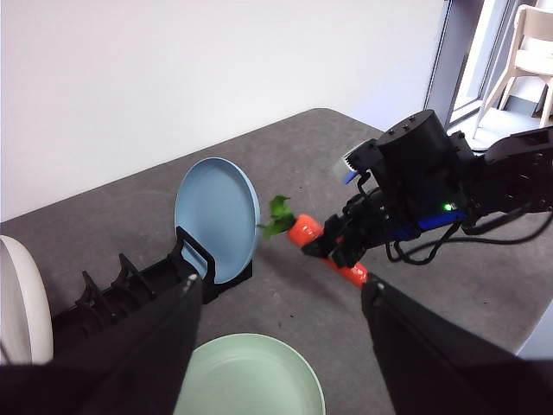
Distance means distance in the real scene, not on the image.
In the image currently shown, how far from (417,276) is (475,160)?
0.325 m

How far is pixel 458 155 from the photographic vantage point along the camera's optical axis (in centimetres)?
39.5

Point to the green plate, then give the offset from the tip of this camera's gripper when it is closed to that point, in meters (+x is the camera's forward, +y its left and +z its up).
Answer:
(251, 379), offset (0.386, 0.042, -0.198)

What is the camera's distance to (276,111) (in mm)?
1142

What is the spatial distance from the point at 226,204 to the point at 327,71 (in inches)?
29.44

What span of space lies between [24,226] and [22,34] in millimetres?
343

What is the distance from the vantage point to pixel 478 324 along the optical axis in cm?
59.7

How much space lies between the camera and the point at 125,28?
75.8cm

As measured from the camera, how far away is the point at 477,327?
23.40 inches

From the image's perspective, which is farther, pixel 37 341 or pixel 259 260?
pixel 259 260

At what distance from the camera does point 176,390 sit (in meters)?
0.111

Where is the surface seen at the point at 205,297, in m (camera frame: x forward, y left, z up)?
(0.609, 0.121, -0.139)

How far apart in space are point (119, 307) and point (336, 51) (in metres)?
0.961

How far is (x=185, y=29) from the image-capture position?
2.754 feet

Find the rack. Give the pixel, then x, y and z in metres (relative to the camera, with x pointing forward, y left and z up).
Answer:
(130, 290), at (0.603, 0.233, -0.126)

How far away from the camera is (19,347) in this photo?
0.499 meters

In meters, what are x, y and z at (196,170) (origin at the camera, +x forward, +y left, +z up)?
(0.650, 0.143, 0.062)

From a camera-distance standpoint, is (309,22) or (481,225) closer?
(481,225)

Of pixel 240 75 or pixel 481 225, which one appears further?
pixel 240 75
